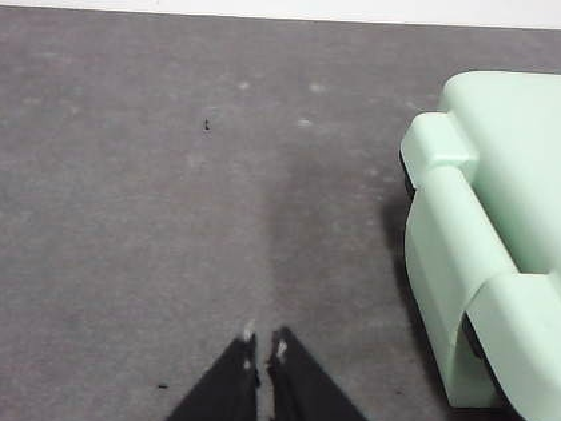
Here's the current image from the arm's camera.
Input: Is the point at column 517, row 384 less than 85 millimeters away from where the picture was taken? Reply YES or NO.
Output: NO
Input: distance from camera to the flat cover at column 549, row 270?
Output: ~209 millimeters
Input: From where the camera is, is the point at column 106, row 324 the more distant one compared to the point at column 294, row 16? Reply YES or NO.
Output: NO
